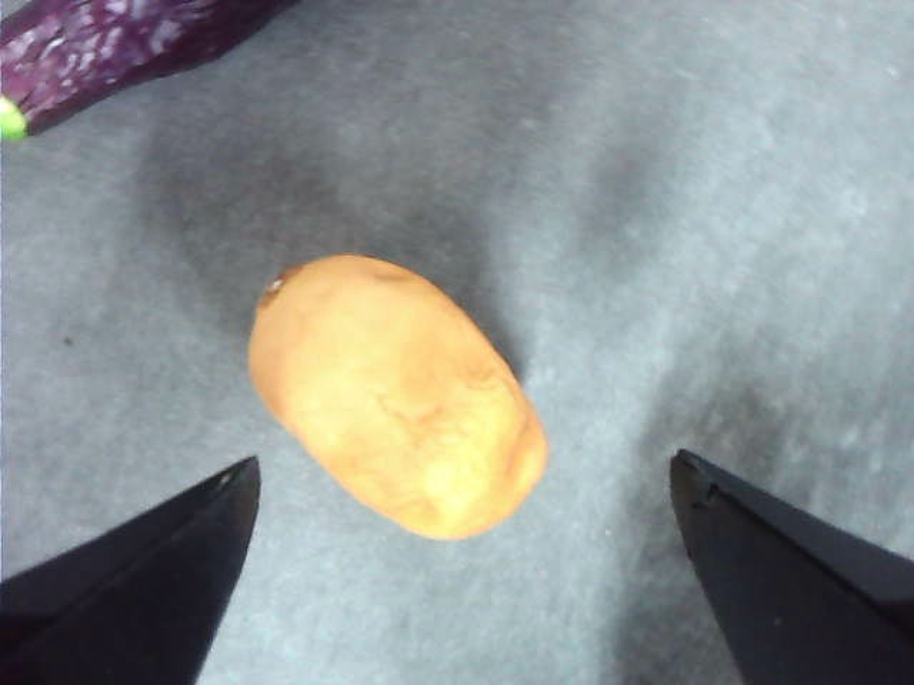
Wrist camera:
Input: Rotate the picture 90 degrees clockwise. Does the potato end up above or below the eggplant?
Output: Below
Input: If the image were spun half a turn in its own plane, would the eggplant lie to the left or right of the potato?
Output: Right
